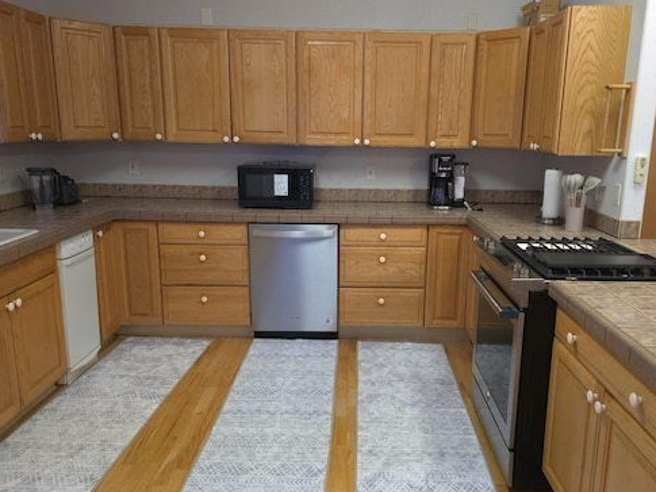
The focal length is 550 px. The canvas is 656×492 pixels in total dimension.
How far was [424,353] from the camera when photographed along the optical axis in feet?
12.0

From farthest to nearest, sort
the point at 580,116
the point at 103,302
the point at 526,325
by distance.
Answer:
the point at 103,302 → the point at 580,116 → the point at 526,325

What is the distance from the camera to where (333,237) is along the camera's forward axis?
369cm

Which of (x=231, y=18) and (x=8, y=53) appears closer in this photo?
(x=8, y=53)

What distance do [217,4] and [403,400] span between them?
9.97 feet

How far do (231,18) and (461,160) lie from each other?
1981mm

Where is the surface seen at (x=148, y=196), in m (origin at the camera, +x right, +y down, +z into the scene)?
(-1.38, -0.38, 4.30)

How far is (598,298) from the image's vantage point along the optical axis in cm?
185

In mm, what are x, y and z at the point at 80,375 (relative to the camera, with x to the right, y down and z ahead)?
(-1481, 776, 3344)

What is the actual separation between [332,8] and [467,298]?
7.48 ft

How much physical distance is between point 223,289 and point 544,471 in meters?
2.37

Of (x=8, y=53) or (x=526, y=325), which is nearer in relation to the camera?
(x=526, y=325)

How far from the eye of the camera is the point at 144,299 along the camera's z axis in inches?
152

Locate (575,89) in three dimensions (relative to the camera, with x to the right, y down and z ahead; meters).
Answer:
(1.29, -0.81, 2.80)

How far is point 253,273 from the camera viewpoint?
377 centimetres

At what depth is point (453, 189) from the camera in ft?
12.8

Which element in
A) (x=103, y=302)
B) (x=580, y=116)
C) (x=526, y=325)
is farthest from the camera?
(x=103, y=302)

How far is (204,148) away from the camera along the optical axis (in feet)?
13.8

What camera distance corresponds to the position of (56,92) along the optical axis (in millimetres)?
3637

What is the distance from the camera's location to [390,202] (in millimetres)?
4188

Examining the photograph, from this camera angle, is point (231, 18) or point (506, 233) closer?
point (506, 233)

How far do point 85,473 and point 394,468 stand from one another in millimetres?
1337

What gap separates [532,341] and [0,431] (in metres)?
2.46
